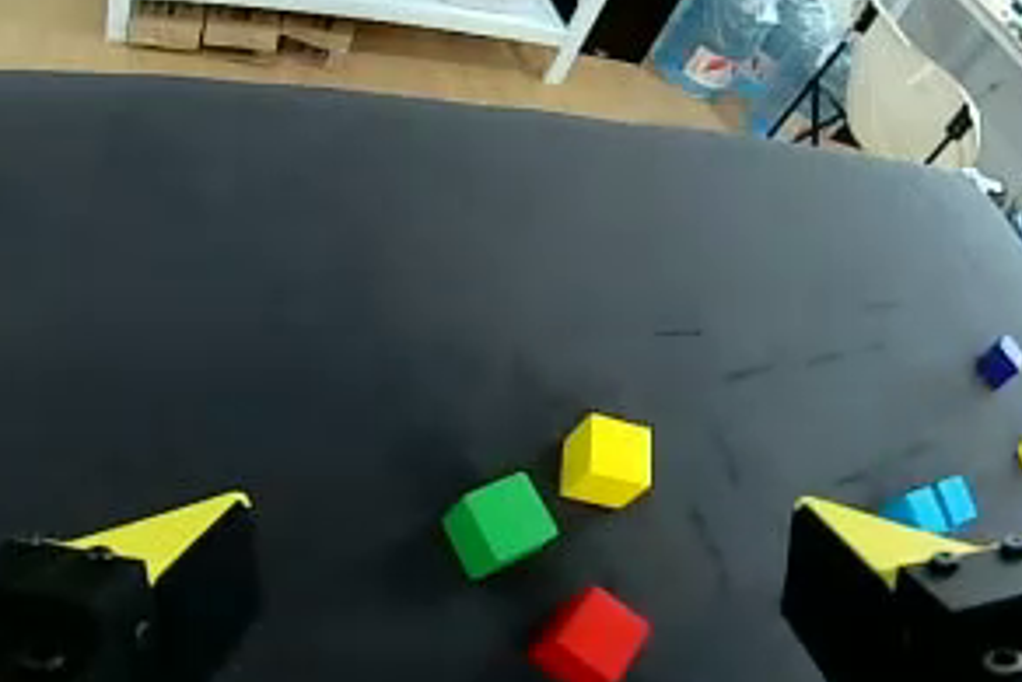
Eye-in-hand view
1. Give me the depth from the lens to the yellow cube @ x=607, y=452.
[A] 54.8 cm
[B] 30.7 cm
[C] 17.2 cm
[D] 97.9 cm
[B] 30.7 cm
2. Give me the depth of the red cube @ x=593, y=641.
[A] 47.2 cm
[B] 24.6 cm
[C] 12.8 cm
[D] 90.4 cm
[B] 24.6 cm
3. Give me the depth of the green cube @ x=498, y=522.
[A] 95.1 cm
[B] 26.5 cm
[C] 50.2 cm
[B] 26.5 cm
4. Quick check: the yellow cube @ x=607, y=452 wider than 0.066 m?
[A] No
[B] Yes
[A] No
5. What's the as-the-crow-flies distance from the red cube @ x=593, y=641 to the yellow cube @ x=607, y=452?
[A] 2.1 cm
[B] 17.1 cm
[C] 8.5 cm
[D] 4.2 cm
[C] 8.5 cm
